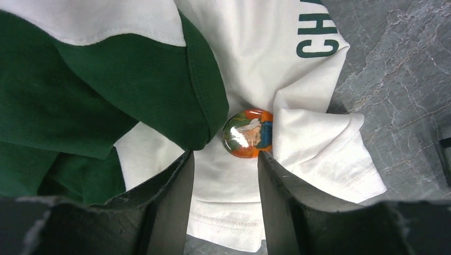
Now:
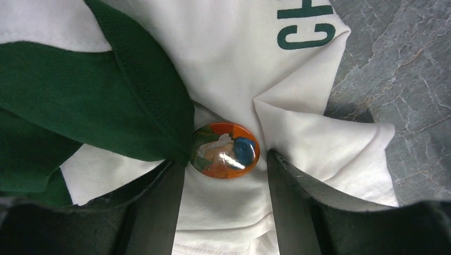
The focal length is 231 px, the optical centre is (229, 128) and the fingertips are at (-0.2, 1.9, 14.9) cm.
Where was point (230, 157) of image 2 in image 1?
[257, 138]
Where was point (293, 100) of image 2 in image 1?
[303, 97]
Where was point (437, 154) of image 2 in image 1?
[417, 146]
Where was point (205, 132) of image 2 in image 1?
[239, 118]
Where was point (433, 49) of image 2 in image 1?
[409, 62]
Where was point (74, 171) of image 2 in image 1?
[128, 146]
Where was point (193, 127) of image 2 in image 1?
[227, 116]
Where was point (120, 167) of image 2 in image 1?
[163, 147]
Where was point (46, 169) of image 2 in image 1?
[112, 138]
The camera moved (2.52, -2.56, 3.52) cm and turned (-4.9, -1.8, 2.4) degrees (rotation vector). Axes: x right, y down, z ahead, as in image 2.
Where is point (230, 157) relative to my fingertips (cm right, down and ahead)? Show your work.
In image 1: (257, 138)
Lens distortion: small
Without the rotation = (257, 138) rotated by (4.9, 1.8, -2.4) degrees = (264, 117)
Disparity in y = 117 − 157 = -40 px
Pixels from centre = 117 − 128 = -11 px
Depth = (focal length × move down − pixels from centre × move ahead) ÷ disparity = (231 × (-2.56) − (-11) × 3.52) ÷ (-40) = (-591.36 − (-38.72)) ÷ (-40) = -552.64 ÷ (-40) = 13.8 cm
Right of the camera = (x − centre x) × depth ÷ focal length = (230 − 229) × 13.8 ÷ 231 = 0.1 cm
Down from the camera = (y − centre y) × depth ÷ focal length = (157 − 128) × 13.8 ÷ 231 = 1.7 cm
From the fingertips = (right, down, depth) − fingertips = (0.1, 1.7, 13.8) − (-0.2, 1.9, 14.9) = (0.3, -0.2, -1.1) cm
Between the fingers? yes
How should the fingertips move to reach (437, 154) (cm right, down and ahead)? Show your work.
In image 1: (417, 146)
Lens distortion: small
Without the rotation = (417, 146) rotated by (4.9, 1.8, -2.4) degrees = (429, 118)
Disparity in y = 118 − 154 = -36 px
Pixels from centre = 118 − 128 = -10 px
Depth = (focal length × move down − pixels from centre × move ahead) ÷ disparity = (231 × (-2.56) − (-10) × 3.52) ÷ (-36) = (-591.36 − (-35.2)) ÷ (-36) = -556.16 ÷ (-36) = 15.4 cm
Right of the camera ≈ 14.1 cm
Down from the camera ≈ 1.8 cm
From the fingertips = (right, down, depth) − fingertips = (14.1, 1.8, 15.4) − (-0.2, 1.9, 14.9) = (14.3, -0.1, 0.5) cm
Between the fingers? no
